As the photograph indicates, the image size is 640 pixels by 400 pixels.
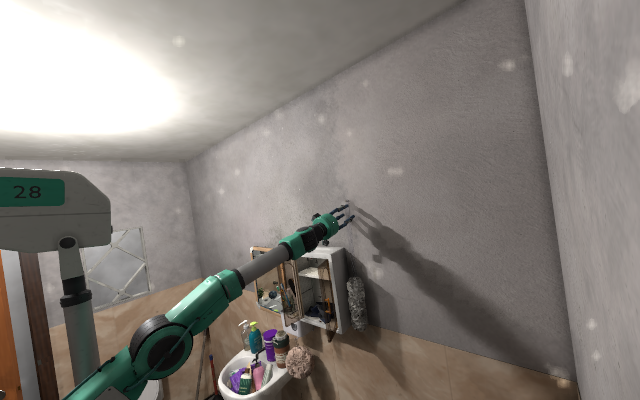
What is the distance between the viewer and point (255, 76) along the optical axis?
3.394ft

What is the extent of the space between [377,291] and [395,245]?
0.25 m

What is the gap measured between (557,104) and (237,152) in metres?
1.72

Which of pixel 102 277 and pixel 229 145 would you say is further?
pixel 102 277

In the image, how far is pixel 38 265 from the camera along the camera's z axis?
5.436ft

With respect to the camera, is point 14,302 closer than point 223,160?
No

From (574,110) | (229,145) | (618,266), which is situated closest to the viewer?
(618,266)

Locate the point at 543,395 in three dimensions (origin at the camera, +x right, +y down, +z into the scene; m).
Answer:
(0.695, 0.608, 0.737)

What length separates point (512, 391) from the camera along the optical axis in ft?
2.59

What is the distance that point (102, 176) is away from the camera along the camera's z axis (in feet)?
6.44

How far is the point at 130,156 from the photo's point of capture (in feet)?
6.42

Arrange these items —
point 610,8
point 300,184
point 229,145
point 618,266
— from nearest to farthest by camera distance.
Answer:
point 610,8 → point 618,266 → point 300,184 → point 229,145

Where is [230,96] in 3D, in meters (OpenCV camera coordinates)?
(-0.446, -0.516, 1.182)

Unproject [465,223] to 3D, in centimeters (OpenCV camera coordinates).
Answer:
(51.1, 8.3, 83.3)

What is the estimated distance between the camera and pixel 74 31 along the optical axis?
671 mm

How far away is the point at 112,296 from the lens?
2.91m

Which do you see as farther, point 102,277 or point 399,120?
point 102,277

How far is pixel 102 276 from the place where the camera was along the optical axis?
2861 mm

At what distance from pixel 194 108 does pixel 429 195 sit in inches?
48.43

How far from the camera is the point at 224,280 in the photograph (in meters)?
0.66

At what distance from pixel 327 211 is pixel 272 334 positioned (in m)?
0.92

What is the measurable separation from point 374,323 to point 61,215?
46.58 inches

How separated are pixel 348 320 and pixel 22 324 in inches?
135.55
